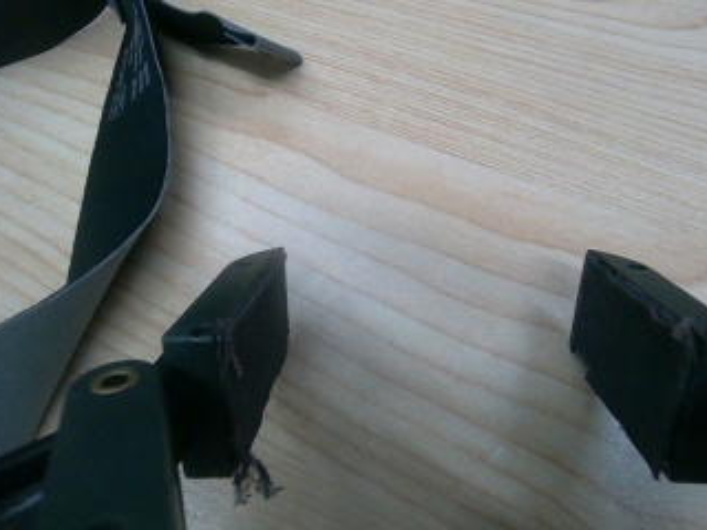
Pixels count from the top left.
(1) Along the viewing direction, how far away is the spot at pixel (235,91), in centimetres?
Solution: Its depth is about 15.2 cm.
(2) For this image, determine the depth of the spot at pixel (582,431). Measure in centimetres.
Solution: Estimated at 9.8 cm.
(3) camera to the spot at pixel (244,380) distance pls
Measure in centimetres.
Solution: 7.2 cm, roughly.
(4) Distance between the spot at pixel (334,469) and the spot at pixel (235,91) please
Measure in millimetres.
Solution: Around 115 mm.
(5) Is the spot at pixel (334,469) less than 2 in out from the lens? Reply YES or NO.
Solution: NO.
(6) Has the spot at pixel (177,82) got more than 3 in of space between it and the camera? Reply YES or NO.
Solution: YES.
